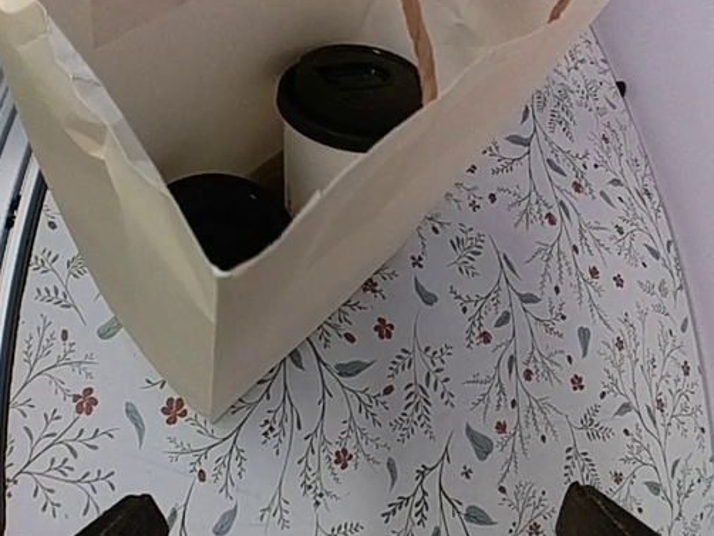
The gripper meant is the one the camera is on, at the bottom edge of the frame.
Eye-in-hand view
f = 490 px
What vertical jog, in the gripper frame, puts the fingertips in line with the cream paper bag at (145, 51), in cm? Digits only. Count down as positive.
-9.8

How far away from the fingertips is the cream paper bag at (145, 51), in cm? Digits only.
19.8

